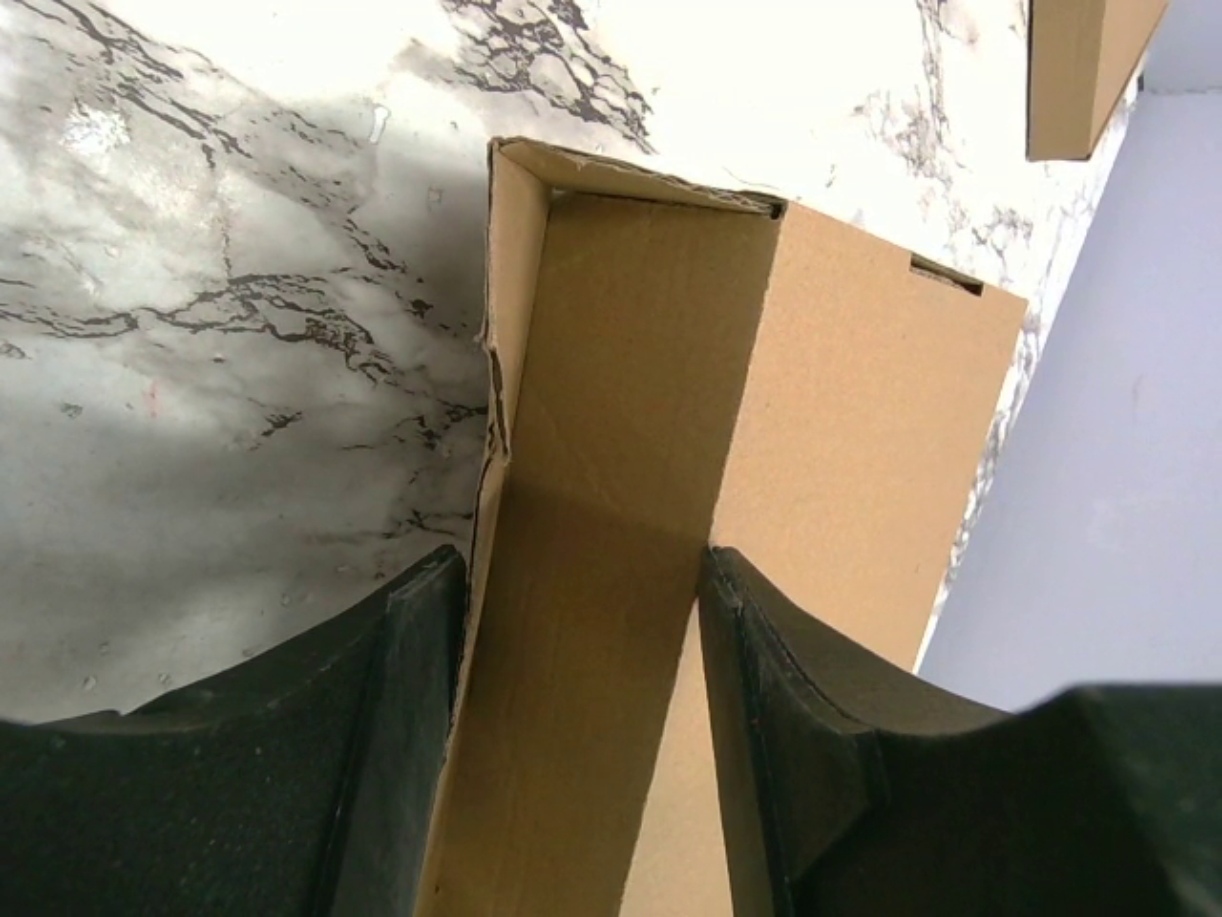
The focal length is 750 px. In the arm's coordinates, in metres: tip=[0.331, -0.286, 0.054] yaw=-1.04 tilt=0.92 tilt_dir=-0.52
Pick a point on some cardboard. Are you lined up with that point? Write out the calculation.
Cardboard: at (1089, 46)
Going straight down, the gripper lands at: (482, 511)
Gap right in the image ≈ 0.376 m
Gap up in the image ≈ 0.105 m
Image right, in the arm's axes = (cos(yaw), sin(yaw)) = (cos(-1.04), sin(-1.04)) = (0.506, -0.862)
Image up, in the arm's axes = (-sin(yaw), cos(yaw)) = (0.862, 0.506)
Move = gap right × image right + gap up × image up = 0.376 × (0.506, -0.862) + 0.105 × (0.862, 0.506) = (0.281, -0.271) m
New position = tip + move = (0.331, -0.286) + (0.281, -0.271) = (0.612, -0.557) m
Distance to move = √(0.281² + (-0.271)²) = 0.390 m
Lined up (within 0.02 m)? 0.390 ≥ 0.02, so no
